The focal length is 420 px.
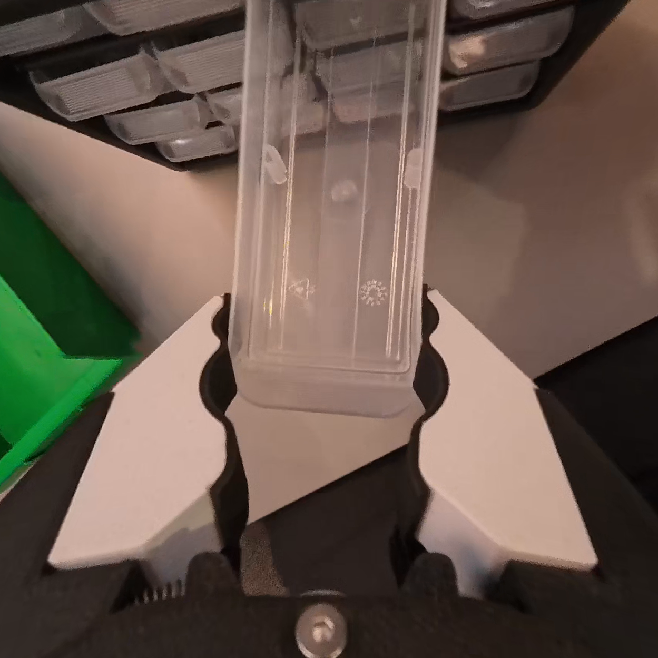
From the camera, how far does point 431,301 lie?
4.78 inches

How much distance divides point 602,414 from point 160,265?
1.196 feet

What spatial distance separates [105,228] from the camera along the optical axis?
1.177 ft

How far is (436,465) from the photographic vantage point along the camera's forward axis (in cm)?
7.3

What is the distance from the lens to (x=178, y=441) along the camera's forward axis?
3.05 inches

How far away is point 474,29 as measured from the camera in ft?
0.639

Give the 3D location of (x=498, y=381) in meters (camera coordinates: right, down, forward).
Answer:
(0.037, 0.012, 0.093)

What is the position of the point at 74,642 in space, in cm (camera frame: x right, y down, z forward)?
(-2.9, 3.6, 4.7)

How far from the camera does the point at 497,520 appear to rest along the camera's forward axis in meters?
0.065

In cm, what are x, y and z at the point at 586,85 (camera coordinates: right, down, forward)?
(17.0, -16.0, 28.5)

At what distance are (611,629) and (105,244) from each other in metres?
0.397

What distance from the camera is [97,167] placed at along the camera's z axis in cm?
35.2

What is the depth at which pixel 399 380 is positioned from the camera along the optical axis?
11.9 centimetres

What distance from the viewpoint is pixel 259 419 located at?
36.1 centimetres
